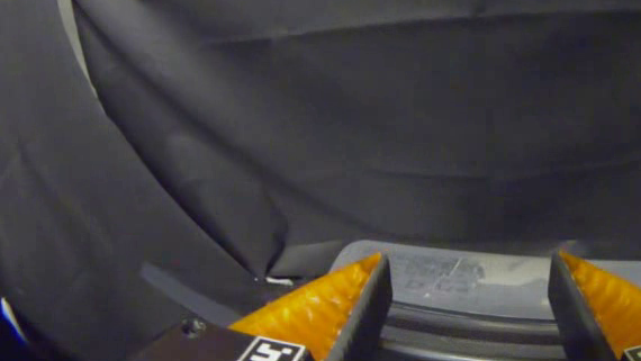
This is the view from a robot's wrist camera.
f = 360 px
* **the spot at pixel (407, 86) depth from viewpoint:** 49.5 cm
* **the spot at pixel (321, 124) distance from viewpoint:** 64.3 cm
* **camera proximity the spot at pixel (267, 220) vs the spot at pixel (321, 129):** The spot at pixel (321, 129)
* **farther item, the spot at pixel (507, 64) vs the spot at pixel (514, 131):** The spot at pixel (514, 131)
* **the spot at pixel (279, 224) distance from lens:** 107.0 cm
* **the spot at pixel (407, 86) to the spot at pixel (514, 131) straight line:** 18.2 cm
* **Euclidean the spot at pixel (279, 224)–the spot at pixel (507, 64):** 82.9 cm
